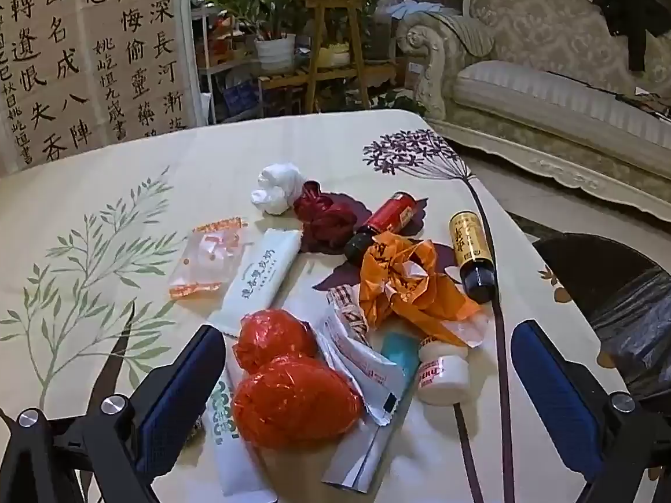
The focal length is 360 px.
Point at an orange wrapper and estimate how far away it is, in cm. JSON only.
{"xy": [399, 279], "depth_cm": 17.9}
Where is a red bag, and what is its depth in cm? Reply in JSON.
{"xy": [296, 401], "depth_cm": 12.5}
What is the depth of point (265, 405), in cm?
12.5
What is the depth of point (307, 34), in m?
1.271
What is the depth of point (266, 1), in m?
1.037
